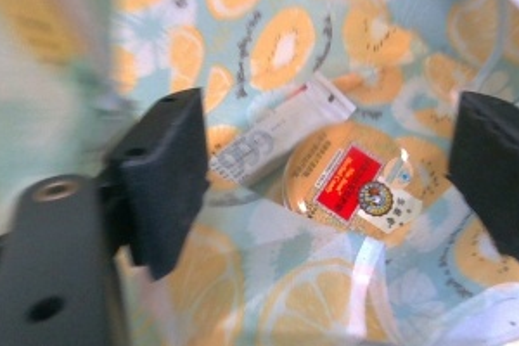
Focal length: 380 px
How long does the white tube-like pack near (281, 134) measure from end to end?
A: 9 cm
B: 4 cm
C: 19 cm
A
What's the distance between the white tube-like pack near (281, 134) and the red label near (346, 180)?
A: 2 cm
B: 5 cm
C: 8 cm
B
